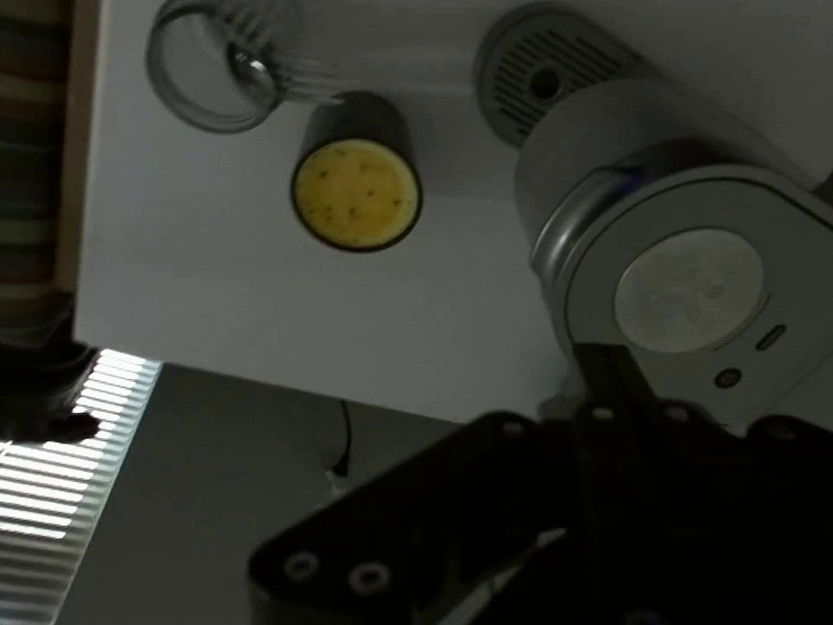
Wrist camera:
width of the lid, in inches? Tell me briefly.
Just about 2.5 in.
From where this photo was taken, how far away is the lid, in inches? Tell me briefly.
Approximately 10.2 in.
